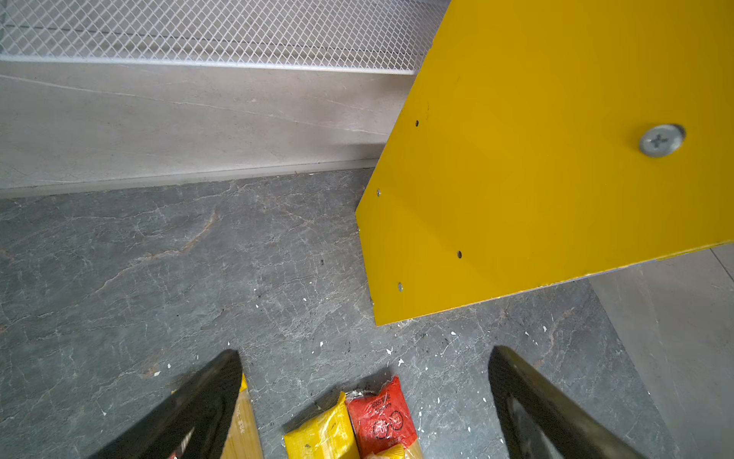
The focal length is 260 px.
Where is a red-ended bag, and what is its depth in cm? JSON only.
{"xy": [380, 418], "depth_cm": 35.6}
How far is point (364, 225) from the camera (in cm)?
45.2
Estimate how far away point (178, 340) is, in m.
0.358
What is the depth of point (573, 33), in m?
0.117
